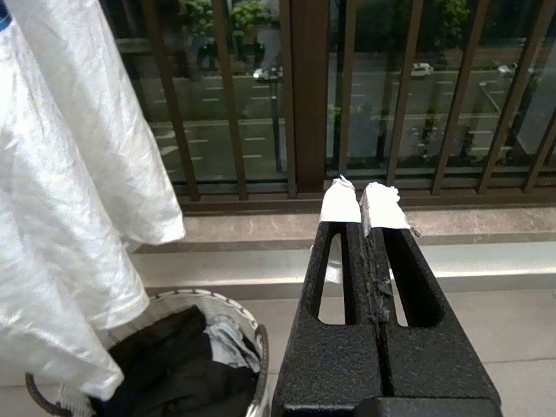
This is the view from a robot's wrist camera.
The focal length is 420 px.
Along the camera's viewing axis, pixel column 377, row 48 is eighty-five centimetres out.
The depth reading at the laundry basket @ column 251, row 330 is eighty-four centimetres.
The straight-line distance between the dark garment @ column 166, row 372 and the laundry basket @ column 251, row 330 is seventeen centimetres.
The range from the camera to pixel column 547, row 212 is one hundred three centimetres.
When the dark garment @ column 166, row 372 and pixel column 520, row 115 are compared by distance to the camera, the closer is the dark garment @ column 166, row 372.
